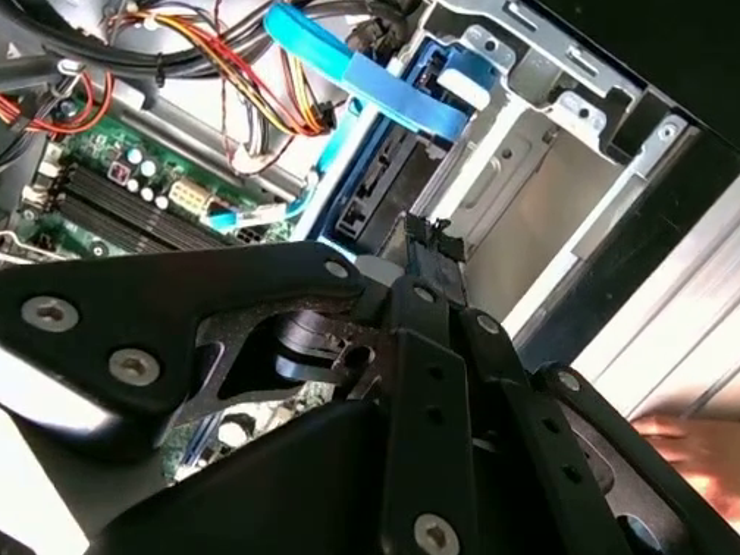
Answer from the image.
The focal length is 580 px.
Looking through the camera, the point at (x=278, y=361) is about 11 cm away.
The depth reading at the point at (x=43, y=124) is 30 cm.
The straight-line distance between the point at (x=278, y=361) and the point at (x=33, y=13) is 21 cm.
